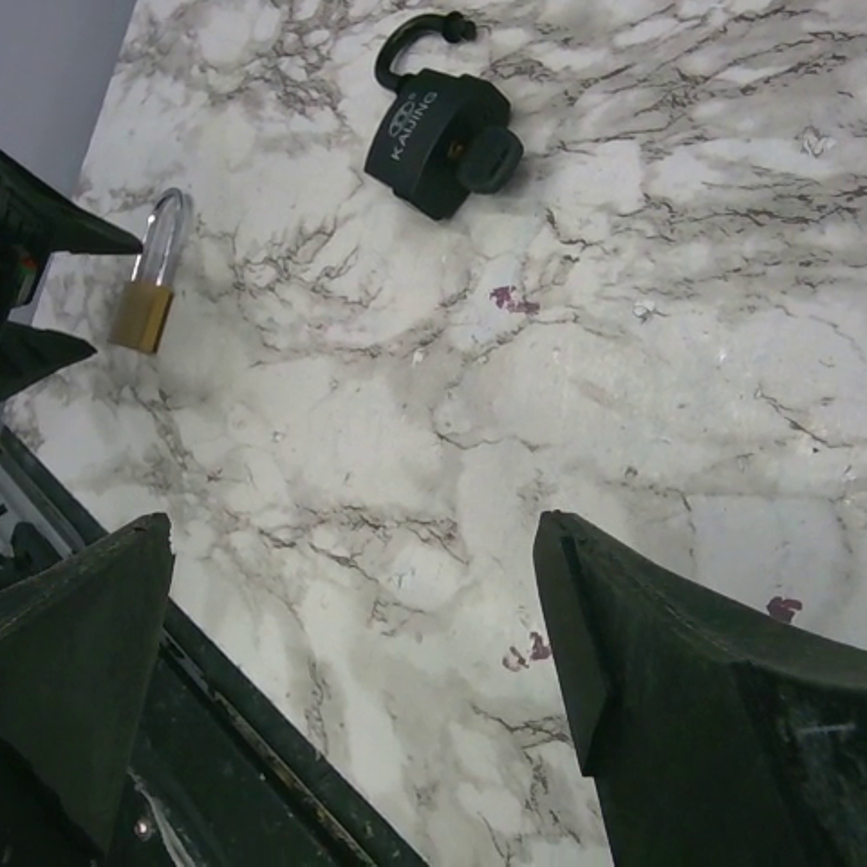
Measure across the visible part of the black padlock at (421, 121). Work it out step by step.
Real span ≈ 6.0 cm
Edges: (373, 143), (497, 88)
Span in pixels = √((497 − 373)² + (143 − 88)²) = 136 px
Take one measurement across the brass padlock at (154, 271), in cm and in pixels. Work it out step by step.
Real span ≈ 11.8 cm
Edges: (131, 350), (179, 191)
Span in pixels = √((179 − 131)² + (350 − 191)²) = 166 px
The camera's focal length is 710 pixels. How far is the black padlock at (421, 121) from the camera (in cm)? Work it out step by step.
Depth = focal length × real span ÷ span in pixels = 710 × 6.0 ÷ 136 = 31.3 cm
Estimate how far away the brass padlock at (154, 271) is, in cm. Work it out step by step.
Depth = focal length × real span ÷ span in pixels = 710 × 11.8 ÷ 166 = 50.5 cm
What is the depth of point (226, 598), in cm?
37.2
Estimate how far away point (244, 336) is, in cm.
40.5
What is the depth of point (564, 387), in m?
0.258
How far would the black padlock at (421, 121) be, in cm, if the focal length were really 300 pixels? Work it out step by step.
Depth = focal length × real span ÷ span in pixels = 300 × 6.0 ÷ 136 = 13.2 cm
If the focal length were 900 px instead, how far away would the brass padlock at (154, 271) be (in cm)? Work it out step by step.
Depth = focal length × real span ÷ span in pixels = 900 × 11.8 ÷ 166 = 64.0 cm
